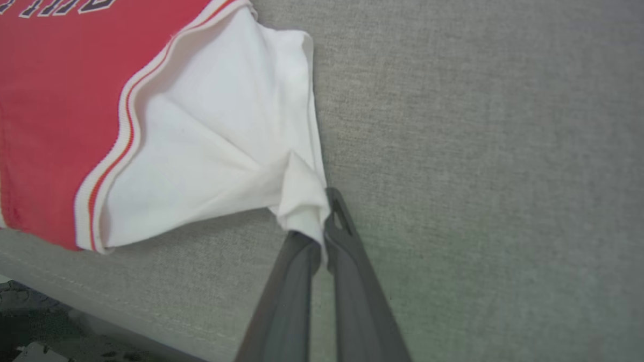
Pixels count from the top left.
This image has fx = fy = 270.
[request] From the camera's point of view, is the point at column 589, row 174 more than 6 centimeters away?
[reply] yes
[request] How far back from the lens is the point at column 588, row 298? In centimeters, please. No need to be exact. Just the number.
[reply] 11
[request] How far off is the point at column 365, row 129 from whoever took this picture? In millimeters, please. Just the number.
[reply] 135
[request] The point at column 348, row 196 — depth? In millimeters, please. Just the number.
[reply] 133
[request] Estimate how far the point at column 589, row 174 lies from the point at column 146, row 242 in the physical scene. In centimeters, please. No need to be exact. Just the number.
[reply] 23
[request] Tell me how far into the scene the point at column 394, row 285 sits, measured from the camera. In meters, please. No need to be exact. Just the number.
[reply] 0.13
